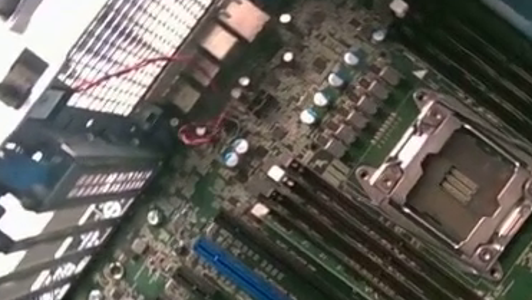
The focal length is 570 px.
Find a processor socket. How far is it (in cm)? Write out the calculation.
Position in the image: (469, 187)
Edges: (399, 141), (519, 227)
Apparent span = √((519 - 399)² + (227 - 141)²) = 148 px
Real span ≈ 8.5 cm
Distance = focal length × real span / apparent span = 570 × 8.5 / 148 = 32.7 cm
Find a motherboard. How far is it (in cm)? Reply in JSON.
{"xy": [396, 187], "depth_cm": 32.2}
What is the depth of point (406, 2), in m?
0.318
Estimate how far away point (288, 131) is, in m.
0.330
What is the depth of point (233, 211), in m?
0.330
